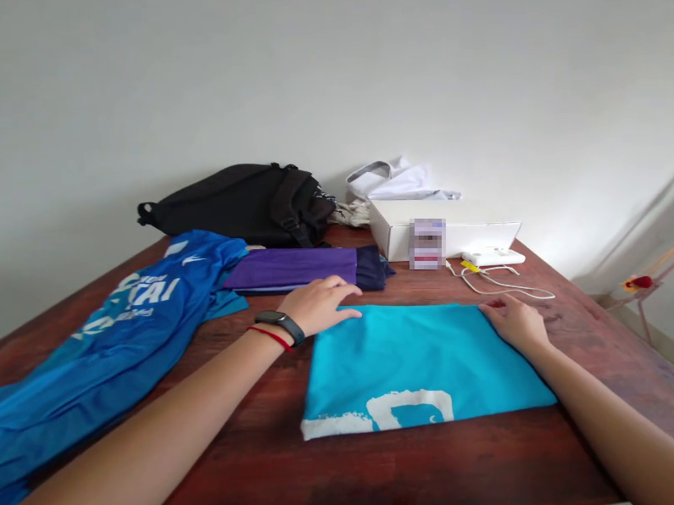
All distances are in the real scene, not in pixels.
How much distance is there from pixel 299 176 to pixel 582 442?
3.155 ft

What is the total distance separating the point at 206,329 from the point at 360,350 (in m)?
0.262

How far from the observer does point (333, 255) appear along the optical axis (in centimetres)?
60.7

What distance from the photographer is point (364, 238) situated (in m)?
0.799

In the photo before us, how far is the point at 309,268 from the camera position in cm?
55.8

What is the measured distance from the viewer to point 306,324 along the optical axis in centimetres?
34.5

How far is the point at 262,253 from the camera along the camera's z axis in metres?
0.630

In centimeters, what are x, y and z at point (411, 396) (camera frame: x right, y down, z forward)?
(9.1, 23.9, 30.0)

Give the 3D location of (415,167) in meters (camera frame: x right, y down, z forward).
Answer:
(0.267, -0.378, 0.877)

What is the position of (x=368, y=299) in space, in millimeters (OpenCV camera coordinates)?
(61, 119, 499)

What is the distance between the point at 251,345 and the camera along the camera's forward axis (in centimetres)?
31.3

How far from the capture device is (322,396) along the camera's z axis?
32.0 centimetres

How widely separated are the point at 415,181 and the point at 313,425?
85.4cm

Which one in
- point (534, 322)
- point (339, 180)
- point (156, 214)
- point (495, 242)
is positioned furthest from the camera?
point (339, 180)

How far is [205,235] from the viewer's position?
26.34 inches

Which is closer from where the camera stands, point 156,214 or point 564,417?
point 564,417

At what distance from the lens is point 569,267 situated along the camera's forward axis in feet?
3.840

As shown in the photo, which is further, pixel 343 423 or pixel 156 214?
pixel 156 214

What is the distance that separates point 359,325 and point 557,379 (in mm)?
290

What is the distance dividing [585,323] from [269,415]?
54.7 centimetres

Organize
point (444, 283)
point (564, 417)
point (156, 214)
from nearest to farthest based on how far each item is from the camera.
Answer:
1. point (564, 417)
2. point (444, 283)
3. point (156, 214)

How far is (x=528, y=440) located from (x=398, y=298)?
32.0 cm

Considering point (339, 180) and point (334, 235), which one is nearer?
point (334, 235)
